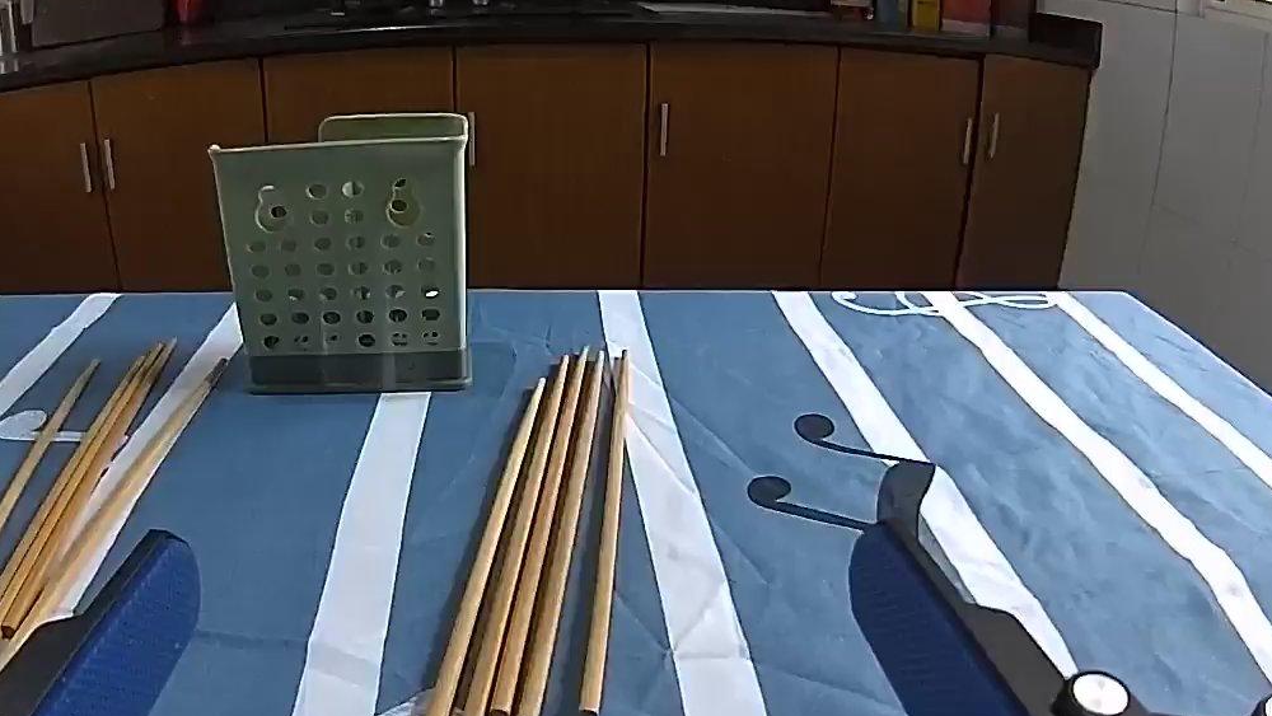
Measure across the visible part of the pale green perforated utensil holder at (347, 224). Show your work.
Real size ≈ 12.9 cm
Opposite edges: (227, 256), (464, 251)
Size in pixels = √((464 − 227)² + (256 − 251)²) = 237 px
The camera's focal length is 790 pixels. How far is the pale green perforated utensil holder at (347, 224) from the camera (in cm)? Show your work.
Depth = focal length × real size ÷ size in pixels = 790 × 12.9 ÷ 237 = 43.0 cm
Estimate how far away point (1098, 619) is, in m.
0.247
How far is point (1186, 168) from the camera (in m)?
1.264
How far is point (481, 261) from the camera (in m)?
1.639
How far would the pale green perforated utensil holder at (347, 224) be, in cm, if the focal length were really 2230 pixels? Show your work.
Depth = focal length × real size ÷ size in pixels = 2230 × 12.9 ÷ 237 = 121.4 cm
